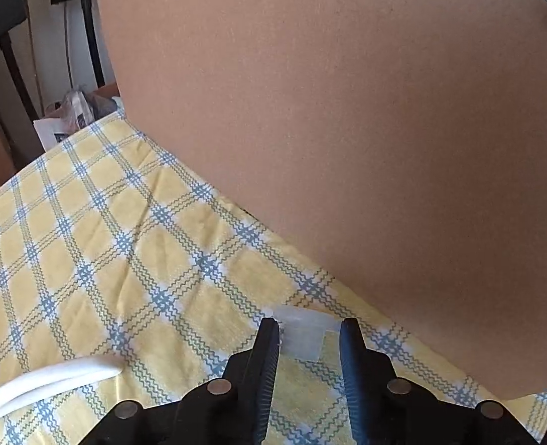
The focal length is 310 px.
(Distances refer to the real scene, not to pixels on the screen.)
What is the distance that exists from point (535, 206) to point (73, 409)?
184 millimetres

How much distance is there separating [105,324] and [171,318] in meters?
0.036

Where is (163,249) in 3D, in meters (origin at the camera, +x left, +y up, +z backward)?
(0.059, -0.014, -0.158)

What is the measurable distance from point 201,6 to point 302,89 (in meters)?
0.053

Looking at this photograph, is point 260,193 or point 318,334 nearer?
point 318,334

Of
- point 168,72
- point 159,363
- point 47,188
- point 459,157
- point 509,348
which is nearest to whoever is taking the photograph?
point 459,157

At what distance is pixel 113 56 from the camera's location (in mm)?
184

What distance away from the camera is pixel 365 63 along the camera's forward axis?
2.63 inches

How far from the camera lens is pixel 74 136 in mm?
229

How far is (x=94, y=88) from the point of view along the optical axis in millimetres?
779

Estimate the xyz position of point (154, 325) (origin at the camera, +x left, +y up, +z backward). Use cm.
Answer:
(5.6, -4.6, -13.1)

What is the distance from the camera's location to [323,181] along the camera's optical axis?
110mm

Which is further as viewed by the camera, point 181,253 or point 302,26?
point 181,253

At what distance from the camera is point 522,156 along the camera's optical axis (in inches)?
1.98

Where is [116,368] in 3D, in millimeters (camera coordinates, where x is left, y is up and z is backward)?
(71, -61, -113)

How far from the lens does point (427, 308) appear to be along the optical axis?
0.109 meters

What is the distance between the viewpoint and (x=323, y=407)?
4.29 inches

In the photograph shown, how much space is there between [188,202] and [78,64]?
87.6 cm

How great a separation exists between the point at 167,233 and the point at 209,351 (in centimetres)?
7.1

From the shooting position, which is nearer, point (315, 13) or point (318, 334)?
point (315, 13)

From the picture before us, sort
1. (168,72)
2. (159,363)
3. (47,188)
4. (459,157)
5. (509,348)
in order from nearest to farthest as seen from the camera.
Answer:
(459,157) < (509,348) < (159,363) < (168,72) < (47,188)

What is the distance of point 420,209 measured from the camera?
8.4 cm
